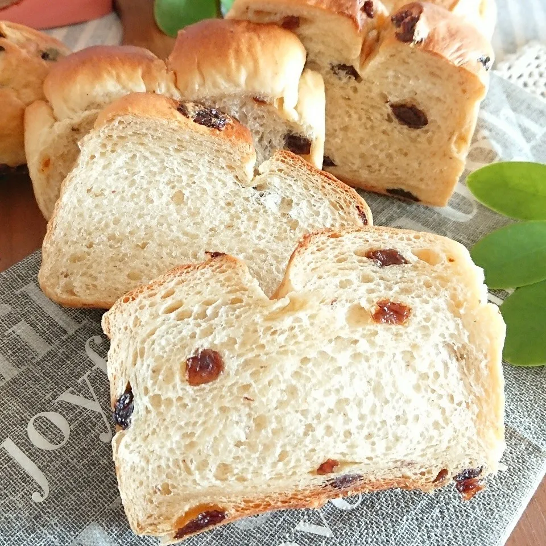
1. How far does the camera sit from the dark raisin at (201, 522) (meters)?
0.260
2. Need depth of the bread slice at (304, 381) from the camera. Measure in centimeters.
25.3
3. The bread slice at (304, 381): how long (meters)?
0.117
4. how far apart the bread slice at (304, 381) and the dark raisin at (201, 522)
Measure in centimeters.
5.3
